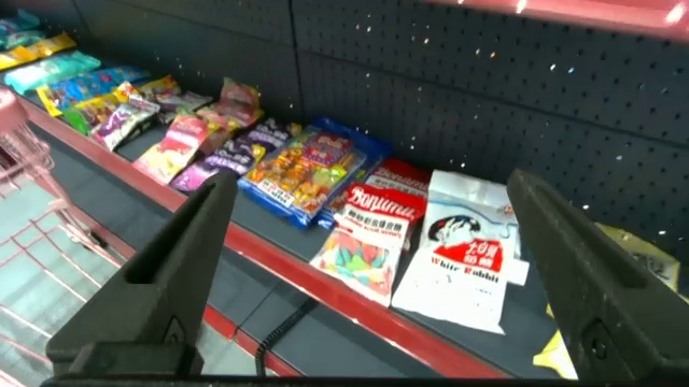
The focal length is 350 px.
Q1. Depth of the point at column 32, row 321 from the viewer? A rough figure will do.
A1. 100 cm

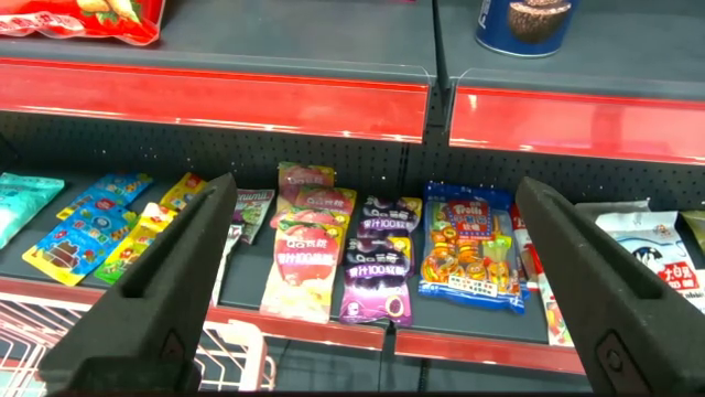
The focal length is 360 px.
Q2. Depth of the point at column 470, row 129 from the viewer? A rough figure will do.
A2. 24 cm

